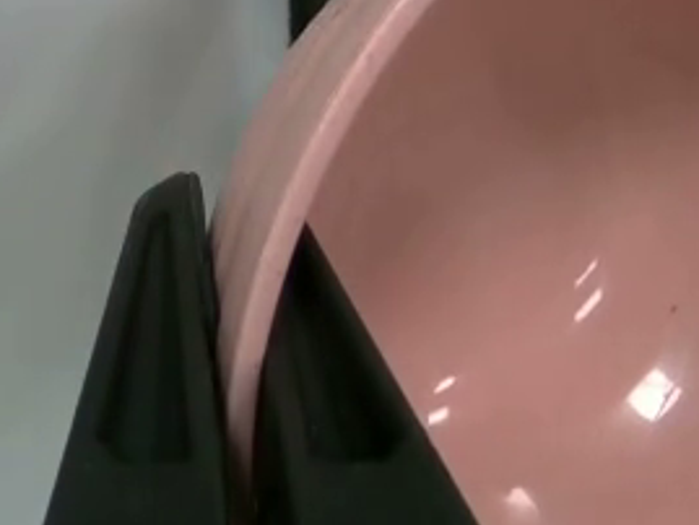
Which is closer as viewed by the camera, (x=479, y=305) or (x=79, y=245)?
(x=479, y=305)

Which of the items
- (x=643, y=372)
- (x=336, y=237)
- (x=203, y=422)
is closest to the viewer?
(x=203, y=422)

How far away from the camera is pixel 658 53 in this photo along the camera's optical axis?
0.493 ft

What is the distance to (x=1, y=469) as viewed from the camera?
0.24m

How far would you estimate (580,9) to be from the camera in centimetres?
14.1

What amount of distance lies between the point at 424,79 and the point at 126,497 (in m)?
0.09

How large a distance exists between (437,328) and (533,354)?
0.78 inches

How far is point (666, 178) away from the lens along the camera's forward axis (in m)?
0.16

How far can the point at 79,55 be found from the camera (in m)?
0.18

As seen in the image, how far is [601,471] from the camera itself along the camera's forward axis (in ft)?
0.56

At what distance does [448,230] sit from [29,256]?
0.341 feet

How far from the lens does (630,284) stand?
16.9 centimetres

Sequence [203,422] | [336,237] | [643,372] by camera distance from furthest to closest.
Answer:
1. [643,372]
2. [336,237]
3. [203,422]

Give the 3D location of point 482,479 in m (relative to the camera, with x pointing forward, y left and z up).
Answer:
(0.164, -0.023, -0.039)

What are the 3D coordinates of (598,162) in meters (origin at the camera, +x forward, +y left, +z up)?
(0.160, -0.041, 0.017)

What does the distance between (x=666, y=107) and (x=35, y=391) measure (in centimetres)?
16.9

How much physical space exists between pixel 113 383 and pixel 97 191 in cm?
13.3

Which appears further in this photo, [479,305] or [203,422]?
[479,305]

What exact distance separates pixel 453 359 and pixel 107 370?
9.1cm

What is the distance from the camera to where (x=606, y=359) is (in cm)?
17.0

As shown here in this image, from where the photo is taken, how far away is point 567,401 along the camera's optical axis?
0.17 metres

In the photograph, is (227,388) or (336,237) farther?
(336,237)

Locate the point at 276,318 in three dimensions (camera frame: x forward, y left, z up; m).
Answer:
(0.091, 0.008, -0.006)
